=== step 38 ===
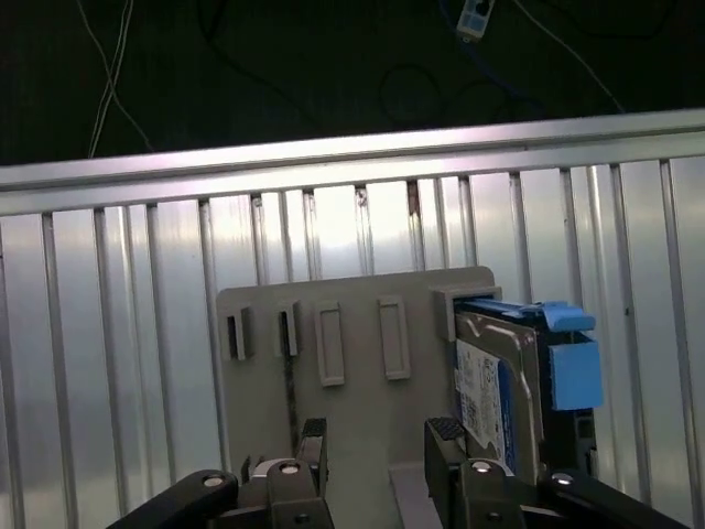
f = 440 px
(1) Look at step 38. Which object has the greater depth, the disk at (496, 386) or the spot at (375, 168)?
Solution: My answer is the spot at (375, 168).
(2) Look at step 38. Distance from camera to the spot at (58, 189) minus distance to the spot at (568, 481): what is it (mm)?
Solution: It's 220 mm farther away.
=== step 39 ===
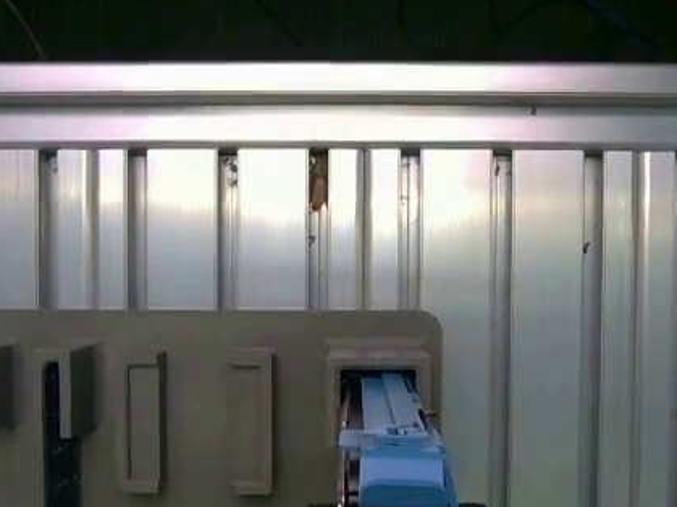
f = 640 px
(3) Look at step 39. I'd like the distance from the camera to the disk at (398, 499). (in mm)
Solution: The depth is 125 mm.
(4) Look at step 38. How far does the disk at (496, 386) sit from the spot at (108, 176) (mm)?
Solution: Just about 309 mm.
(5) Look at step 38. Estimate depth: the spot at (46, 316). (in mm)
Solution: It's roughly 325 mm from the lens.
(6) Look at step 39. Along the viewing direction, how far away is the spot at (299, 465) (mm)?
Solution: Estimated at 267 mm.
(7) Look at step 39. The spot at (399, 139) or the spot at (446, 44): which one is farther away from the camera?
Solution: That's the spot at (446, 44).
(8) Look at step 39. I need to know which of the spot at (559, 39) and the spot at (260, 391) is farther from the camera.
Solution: That would be the spot at (559, 39).
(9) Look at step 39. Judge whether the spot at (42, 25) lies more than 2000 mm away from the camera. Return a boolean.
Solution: False
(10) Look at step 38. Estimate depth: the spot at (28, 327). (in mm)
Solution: It's 325 mm away.
